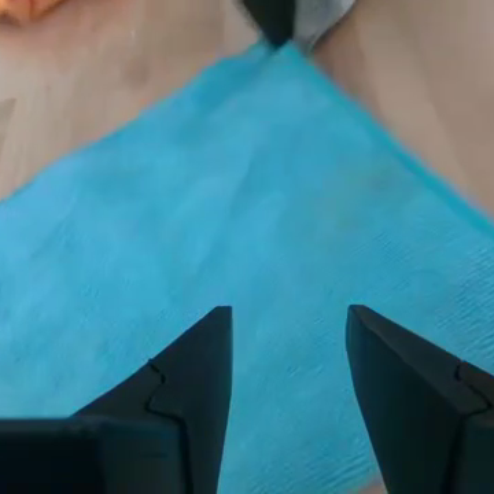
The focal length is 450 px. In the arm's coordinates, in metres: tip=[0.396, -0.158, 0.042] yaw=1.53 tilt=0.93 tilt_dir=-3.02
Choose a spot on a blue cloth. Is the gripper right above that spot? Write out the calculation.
Blue cloth: pixel (253, 205)
Going straight down, the gripper lands at: (313, 383)
Offset right in the picture ~ -0.020 m
Offset up in the picture ~ 0.078 m
Picture right, in the arm's axes = (cos(yaw), sin(yaw)) = (cos(1.53), sin(1.53)) = (0.041, 0.999)
Picture up, in the arm's axes = (-sin(yaw), cos(yaw)) = (-0.999, 0.041)
Move = offset right * picture right + offset up * picture up = -0.020 * (0.041, 0.999) + 0.078 * (-0.999, 0.041) = (-0.079, -0.017) m
Goal = tip + move = (0.396, -0.158) + (-0.079, -0.017) = (0.317, -0.175) m
Distance to move = sqrt((-0.079)**2 + (-0.017)**2) = 0.081 m
Lined up (within 0.02 m)? 0.081 >= 0.02, so no
